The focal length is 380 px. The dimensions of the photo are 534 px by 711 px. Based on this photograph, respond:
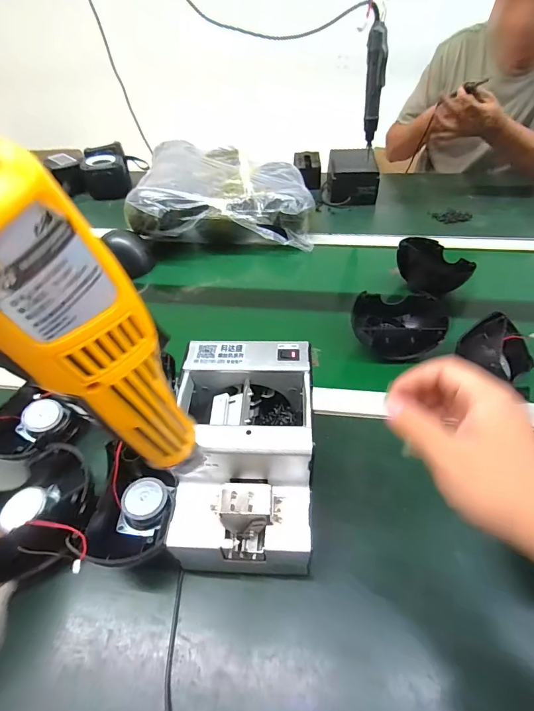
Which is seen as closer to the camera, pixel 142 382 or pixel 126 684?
pixel 142 382

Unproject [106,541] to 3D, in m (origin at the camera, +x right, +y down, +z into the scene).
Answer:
(-0.160, 0.187, 0.381)

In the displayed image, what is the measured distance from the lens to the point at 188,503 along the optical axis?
344 millimetres

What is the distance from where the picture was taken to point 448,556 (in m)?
0.380

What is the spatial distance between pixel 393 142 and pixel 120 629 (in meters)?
1.351

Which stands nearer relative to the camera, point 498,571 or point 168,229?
point 498,571

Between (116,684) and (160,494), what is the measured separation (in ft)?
0.499

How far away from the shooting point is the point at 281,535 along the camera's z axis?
323mm

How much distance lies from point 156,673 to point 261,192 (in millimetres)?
782

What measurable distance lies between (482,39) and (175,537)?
129.1 centimetres

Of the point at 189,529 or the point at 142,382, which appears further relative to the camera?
the point at 189,529

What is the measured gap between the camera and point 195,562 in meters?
0.358

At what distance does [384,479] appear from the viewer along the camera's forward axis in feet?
1.381

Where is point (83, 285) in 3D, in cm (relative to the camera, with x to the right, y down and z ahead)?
(-5.3, -2.0, 10.9)

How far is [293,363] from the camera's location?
0.366 metres

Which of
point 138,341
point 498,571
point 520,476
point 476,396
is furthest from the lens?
point 498,571

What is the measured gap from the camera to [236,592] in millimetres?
369

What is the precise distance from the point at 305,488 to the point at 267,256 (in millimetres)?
614

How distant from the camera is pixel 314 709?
304 mm

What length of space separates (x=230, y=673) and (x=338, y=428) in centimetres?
25.3

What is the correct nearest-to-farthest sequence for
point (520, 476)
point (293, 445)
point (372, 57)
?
point (520, 476) → point (293, 445) → point (372, 57)

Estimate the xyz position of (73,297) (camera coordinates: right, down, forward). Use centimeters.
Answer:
(-5.5, -1.6, 10.8)

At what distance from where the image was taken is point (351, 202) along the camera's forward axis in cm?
94.6
